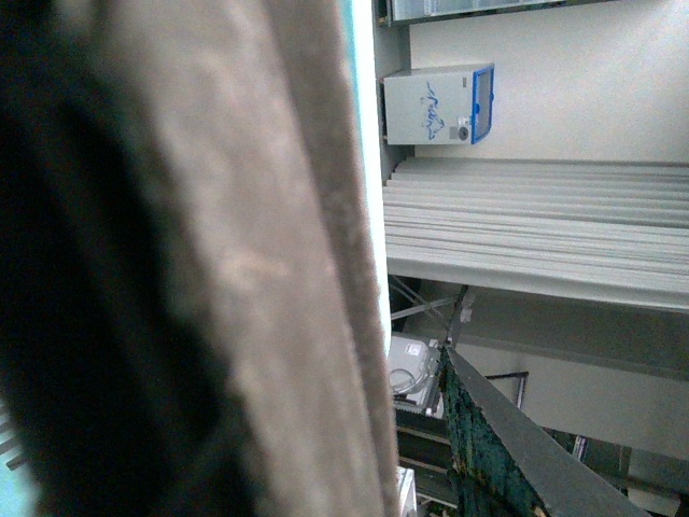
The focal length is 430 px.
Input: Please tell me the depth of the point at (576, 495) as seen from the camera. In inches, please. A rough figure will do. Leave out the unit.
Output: 2
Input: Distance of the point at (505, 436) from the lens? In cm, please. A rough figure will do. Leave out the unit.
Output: 7
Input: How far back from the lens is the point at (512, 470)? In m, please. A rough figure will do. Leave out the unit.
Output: 0.07
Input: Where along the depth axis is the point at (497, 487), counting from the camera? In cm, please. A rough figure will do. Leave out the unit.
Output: 7
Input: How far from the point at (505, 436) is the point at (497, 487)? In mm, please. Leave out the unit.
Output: 8
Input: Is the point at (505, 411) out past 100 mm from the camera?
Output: no
